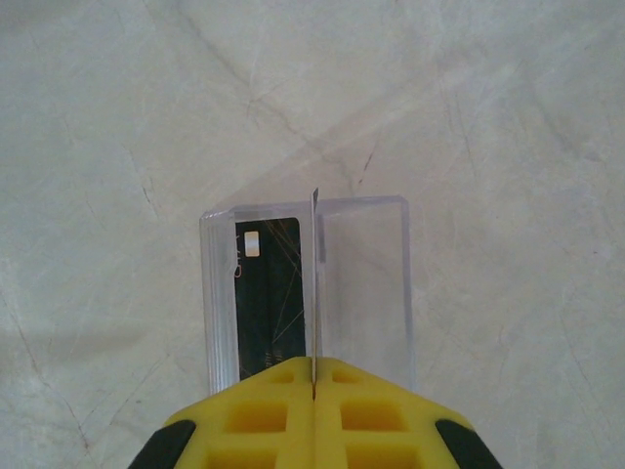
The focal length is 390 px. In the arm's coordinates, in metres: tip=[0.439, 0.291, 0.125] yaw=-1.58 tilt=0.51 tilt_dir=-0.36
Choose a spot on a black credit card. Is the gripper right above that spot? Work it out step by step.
Black credit card: at (268, 276)
Going straight down, the gripper lands at: (278, 316)
Gap right in the picture ≈ -0.004 m
Gap up in the picture ≈ 0.018 m
Picture right, in the arm's axes = (cos(yaw), sin(yaw)) = (cos(-1.58), sin(-1.58)) = (-0.009, -1.000)
Picture up, in the arm's axes = (-sin(yaw), cos(yaw)) = (1.000, -0.009)
Move = gap right · picture right + gap up · picture up = -0.004 · (-0.009, -1.000) + 0.018 · (1.000, -0.009) = (0.018, 0.004) m
New position = tip + move = (0.439, 0.291) + (0.018, 0.004) = (0.457, 0.295) m
Length of the move = √(0.018² + 0.004²) = 0.018 m
Lined up (within 0.02 m)? 0.018 < 0.02, so yes
